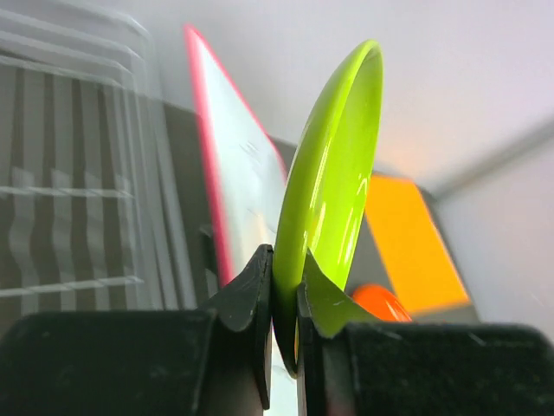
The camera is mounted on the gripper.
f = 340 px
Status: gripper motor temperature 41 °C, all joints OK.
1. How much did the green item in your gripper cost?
I can't tell its price from a photo.
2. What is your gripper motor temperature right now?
41 °C
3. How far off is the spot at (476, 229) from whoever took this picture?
Seen from the camera, the spot at (476, 229) lies at a depth of 87.0cm.
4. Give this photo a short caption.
Gripper holding a lime green dish
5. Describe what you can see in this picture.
A black gripper holds a shiny lime green dish on its edge, with a white wire rack on the left and a pink-edged white item, an orange-yellow rectangular item and a rounded orange object behind it.
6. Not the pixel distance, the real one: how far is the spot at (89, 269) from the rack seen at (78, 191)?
Taking depth into account, the spot at (89, 269) and the rack seen at (78, 191) are 10.1cm apart.
